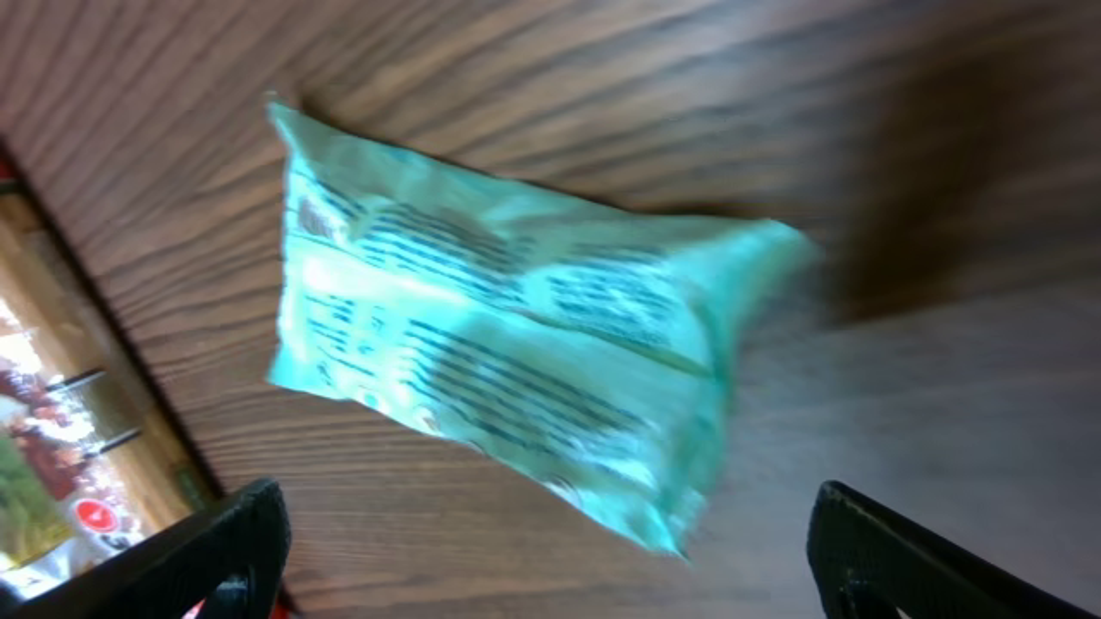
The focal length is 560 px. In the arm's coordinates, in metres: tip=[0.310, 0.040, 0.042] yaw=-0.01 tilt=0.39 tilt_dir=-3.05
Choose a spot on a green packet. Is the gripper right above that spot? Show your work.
Green packet: at (518, 315)
Where the gripper would land: (588, 431)
Error right in the picture ≈ -0.019 m
Error up in the picture ≈ 0.019 m
Picture right, in the arm's axes = (cos(yaw), sin(yaw)) = (cos(-0.01), sin(-0.01)) = (1.000, -0.010)
Picture up, in the arm's axes = (-sin(yaw), cos(yaw)) = (0.010, 1.000)
Move = error right × picture right + error up × picture up = -0.019 × (1.000, -0.010) + 0.019 × (0.010, 1.000) = (-0.019, 0.019) m
Goal = tip + move = (0.310, 0.040) + (-0.019, 0.019) = (0.291, 0.059) m
Length of the move = √((-0.019)² + 0.019²) = 0.027 m
Lined up (within 0.02 m)? 0.027 ≥ 0.02, so no
